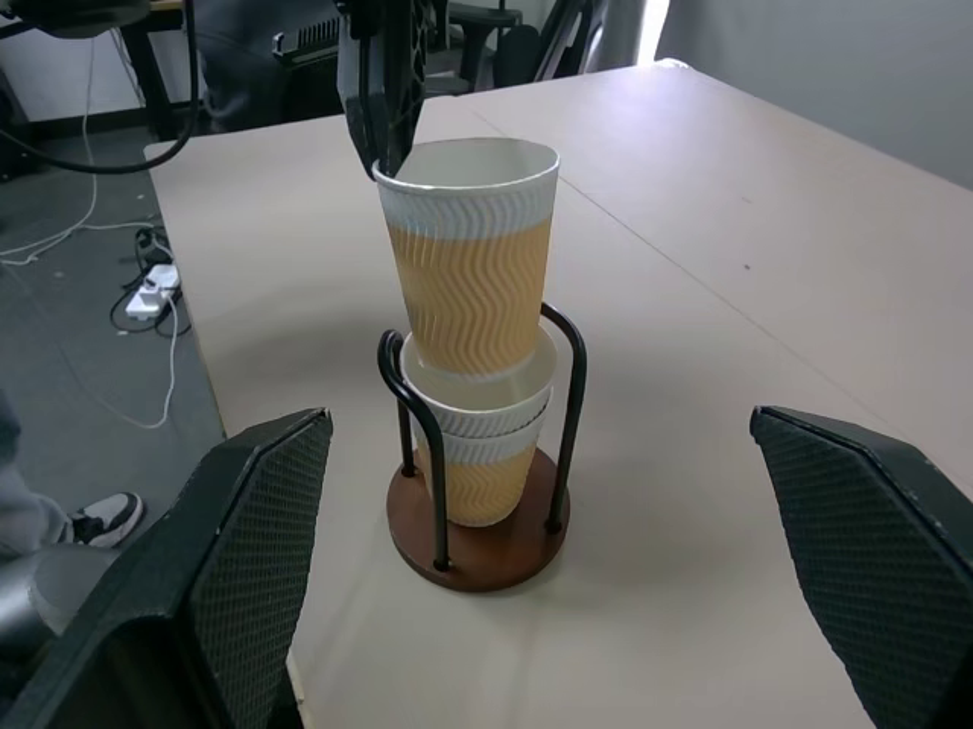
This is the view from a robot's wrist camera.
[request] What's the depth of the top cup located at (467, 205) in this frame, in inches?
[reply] About 7.8 inches from the camera.
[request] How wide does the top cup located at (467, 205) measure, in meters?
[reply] 0.057 meters
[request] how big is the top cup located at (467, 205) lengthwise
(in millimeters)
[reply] Somewhere around 97 millimeters.
